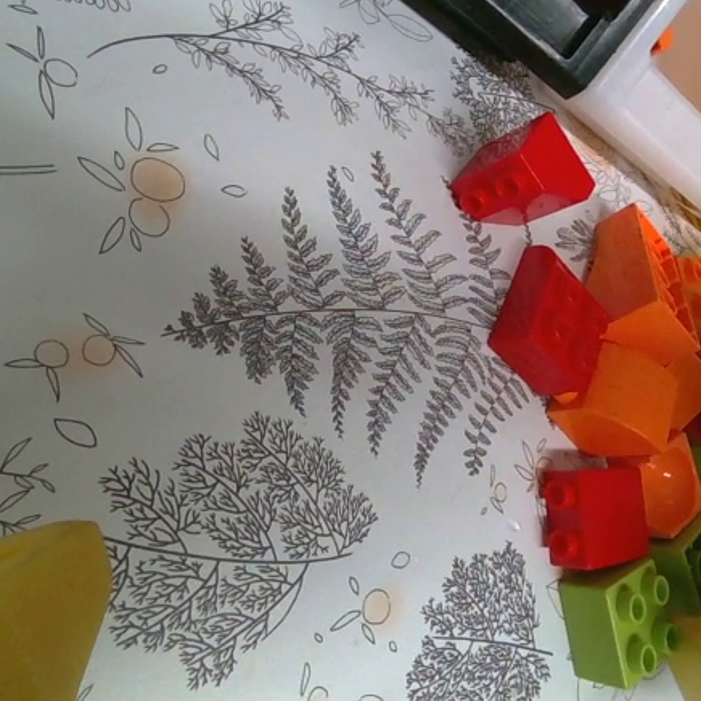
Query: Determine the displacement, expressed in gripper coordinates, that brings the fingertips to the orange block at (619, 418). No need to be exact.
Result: The fingertips will meet the orange block at (619, 418) after a gripper-frame move of 7 cm to the right, 5 cm down and 11 cm forward.
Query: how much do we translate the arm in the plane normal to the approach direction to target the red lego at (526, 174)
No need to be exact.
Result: 4 cm to the right and 3 cm up should do it.
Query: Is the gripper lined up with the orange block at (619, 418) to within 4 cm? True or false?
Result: false
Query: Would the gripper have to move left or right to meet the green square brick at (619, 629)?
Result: Right.
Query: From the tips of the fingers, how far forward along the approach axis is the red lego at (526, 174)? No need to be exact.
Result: Roughly 13 cm ahead of the tips.
